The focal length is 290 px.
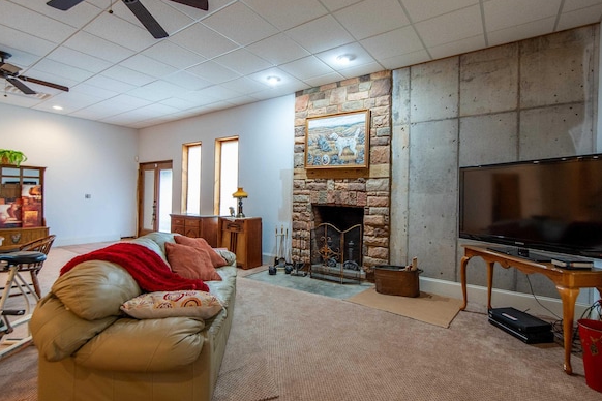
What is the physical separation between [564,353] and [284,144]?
14.3 ft

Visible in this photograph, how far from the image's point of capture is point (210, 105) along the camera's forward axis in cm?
598

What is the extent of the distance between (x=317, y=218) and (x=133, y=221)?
5.83 m

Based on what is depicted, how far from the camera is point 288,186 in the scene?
5217mm

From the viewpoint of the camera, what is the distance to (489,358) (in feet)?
7.50

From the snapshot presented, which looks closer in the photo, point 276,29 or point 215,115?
point 276,29

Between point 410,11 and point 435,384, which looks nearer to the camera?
point 435,384

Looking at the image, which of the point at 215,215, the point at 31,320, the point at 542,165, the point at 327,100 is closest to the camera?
the point at 31,320

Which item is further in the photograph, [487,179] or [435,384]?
[487,179]

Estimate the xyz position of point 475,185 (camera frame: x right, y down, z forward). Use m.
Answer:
(1.92, -0.17, 3.17)

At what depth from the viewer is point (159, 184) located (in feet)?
25.3

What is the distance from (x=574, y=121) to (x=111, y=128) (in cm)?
911

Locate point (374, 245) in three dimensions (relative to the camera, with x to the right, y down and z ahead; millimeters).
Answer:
(1066, 643, 4218)

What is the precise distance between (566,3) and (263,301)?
423 centimetres

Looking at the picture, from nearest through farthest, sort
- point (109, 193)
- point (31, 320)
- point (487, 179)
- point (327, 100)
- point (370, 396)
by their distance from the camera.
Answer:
point (31, 320) < point (370, 396) < point (487, 179) < point (327, 100) < point (109, 193)

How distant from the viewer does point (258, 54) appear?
3.74 meters

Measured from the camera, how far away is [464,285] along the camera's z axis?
10.6 ft

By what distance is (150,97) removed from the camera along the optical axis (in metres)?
5.52

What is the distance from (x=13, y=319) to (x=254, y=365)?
253 cm

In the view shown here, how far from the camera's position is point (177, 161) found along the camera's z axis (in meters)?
7.12

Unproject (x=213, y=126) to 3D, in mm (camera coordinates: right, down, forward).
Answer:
(-1872, -1595, 6373)

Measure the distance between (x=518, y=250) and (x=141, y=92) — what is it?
598 centimetres

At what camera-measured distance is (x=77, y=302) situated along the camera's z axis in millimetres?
1535
